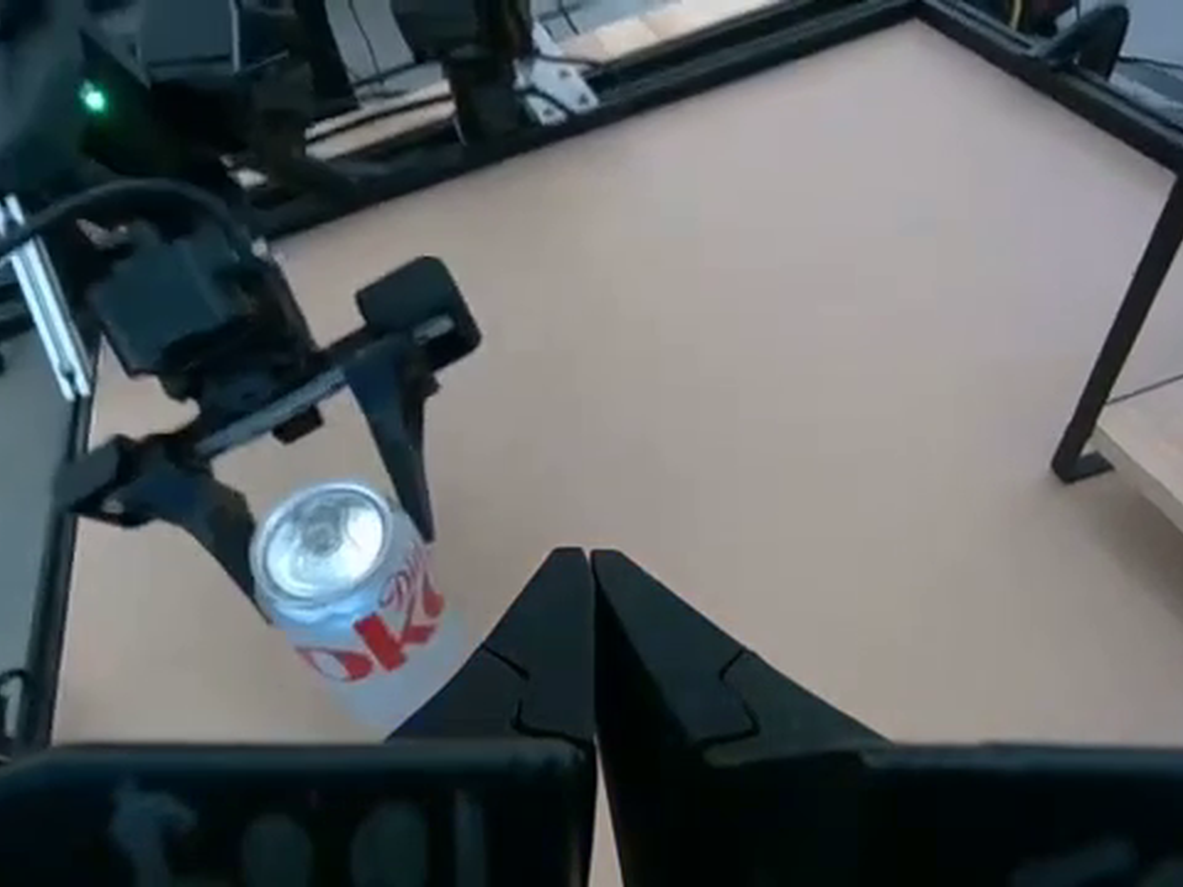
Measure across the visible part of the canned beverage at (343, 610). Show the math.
Actual size ≈ 5.8 cm
Edge pixels: (297, 649), (422, 545)
Size in pixels = √((422 − 297)² + (649 − 545)²) = 163 px
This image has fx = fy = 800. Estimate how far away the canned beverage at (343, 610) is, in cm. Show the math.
Distance = focal length × actual size / size in pixels = 800 × 5.8 / 163 = 28.5 cm
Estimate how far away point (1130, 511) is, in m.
0.358
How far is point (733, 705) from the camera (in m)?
0.064
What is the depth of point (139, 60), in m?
0.297
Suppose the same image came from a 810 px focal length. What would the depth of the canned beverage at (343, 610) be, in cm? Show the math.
Distance = focal length × actual size / size in pixels = 810 × 5.8 / 163 = 28.8 cm
